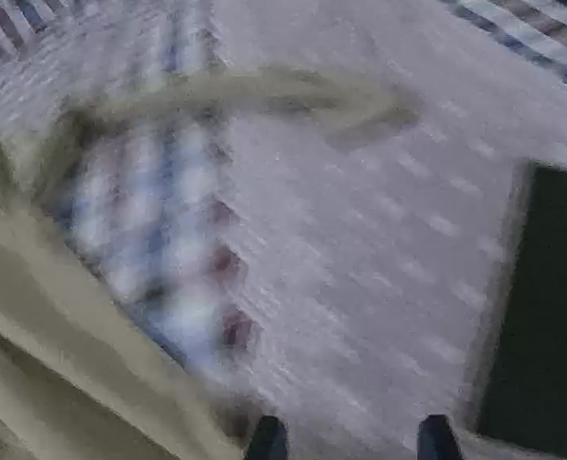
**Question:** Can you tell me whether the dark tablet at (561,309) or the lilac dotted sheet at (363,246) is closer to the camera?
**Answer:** Of the two, the dark tablet at (561,309) and the lilac dotted sheet at (363,246), the one nearest the camera is the dark tablet.

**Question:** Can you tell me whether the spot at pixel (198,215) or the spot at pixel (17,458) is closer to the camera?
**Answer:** Of the two, the spot at pixel (198,215) and the spot at pixel (17,458), the one nearest the camera is the spot at pixel (17,458).

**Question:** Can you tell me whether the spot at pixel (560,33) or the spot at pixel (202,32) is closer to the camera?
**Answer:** Of the two, the spot at pixel (560,33) and the spot at pixel (202,32), the one nearest the camera is the spot at pixel (560,33).

